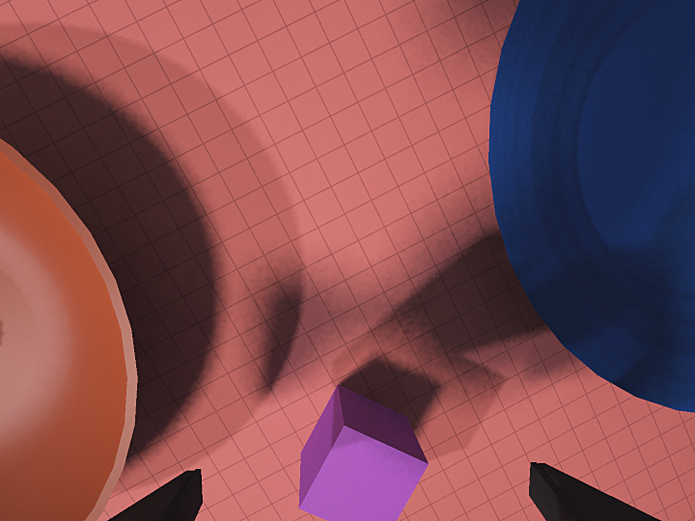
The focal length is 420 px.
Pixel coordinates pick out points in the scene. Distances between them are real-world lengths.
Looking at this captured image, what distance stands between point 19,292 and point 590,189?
22.8 cm

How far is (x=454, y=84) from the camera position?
0.166 m

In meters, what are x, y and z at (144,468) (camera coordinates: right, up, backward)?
(-0.085, -0.087, -0.174)

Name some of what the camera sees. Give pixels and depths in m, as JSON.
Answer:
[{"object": "cube", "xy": [359, 461], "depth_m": 0.145}]

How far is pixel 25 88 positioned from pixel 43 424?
127 mm

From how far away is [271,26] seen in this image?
157mm

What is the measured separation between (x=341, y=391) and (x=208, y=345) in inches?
2.26

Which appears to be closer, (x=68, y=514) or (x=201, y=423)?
(x=68, y=514)

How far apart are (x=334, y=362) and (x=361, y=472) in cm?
4.4

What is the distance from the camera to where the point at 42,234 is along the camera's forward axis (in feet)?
0.482

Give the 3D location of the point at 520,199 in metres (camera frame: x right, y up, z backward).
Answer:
(0.064, 0.023, -0.154)

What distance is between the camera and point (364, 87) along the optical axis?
16.3 centimetres

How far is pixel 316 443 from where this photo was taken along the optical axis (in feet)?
0.539

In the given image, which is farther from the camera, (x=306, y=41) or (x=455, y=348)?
(x=455, y=348)

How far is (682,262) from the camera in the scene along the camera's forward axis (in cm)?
18.0

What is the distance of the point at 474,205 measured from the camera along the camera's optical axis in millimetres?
173

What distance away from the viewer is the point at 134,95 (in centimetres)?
15.6
